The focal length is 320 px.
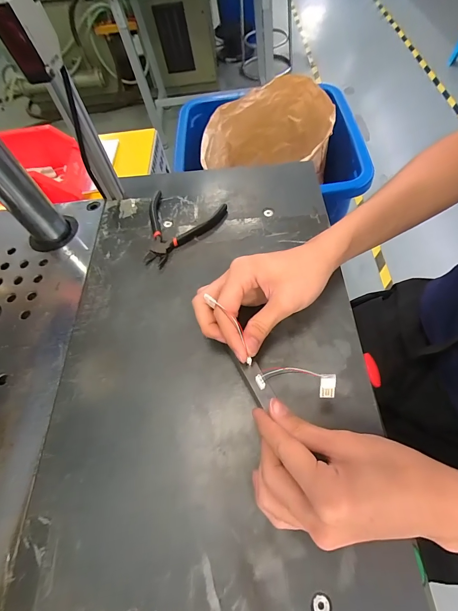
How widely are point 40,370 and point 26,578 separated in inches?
6.50

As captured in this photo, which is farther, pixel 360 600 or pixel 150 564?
pixel 150 564

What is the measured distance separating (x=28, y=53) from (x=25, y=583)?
15.66 inches

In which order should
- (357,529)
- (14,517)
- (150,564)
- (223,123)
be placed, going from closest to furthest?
1. (357,529)
2. (150,564)
3. (14,517)
4. (223,123)

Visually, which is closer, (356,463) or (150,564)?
(356,463)

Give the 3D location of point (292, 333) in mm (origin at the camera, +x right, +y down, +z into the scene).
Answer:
(66, 28, 320)

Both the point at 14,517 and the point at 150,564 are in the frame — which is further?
the point at 14,517

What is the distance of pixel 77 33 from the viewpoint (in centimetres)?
195.7

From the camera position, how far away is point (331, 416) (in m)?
0.276

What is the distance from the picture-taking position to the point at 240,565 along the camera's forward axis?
0.233 meters

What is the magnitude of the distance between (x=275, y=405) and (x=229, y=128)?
2.737 feet

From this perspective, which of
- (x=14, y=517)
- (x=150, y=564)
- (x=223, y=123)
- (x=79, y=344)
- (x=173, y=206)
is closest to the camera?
(x=150, y=564)

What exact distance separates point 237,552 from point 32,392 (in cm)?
23.5

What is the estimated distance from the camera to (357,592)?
0.715ft

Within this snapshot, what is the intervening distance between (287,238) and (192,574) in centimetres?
33.0

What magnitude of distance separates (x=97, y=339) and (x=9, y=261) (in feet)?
0.602

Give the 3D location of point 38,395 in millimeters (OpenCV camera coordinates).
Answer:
(-181, 86, 319)

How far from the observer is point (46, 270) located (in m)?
0.404

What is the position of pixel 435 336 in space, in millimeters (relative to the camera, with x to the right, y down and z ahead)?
(269, 40, 393)

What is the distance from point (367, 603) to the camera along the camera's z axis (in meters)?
0.214

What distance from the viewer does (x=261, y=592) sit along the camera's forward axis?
0.734 ft

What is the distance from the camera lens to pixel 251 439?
276 mm

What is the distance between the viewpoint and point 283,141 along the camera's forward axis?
977mm
